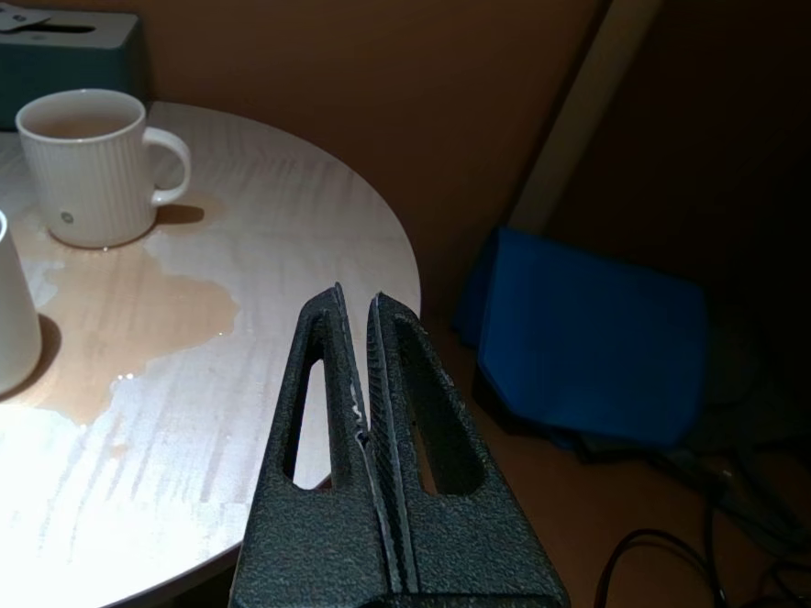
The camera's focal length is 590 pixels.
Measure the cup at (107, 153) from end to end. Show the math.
Real span ≈ 12.6 cm
Endpoints: (89, 89), (131, 240)
Span in pixels = √((131 - 89)² + (240 - 89)²) = 157 px
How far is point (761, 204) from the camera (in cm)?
68.3
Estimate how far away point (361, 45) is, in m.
0.657
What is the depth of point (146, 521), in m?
0.301
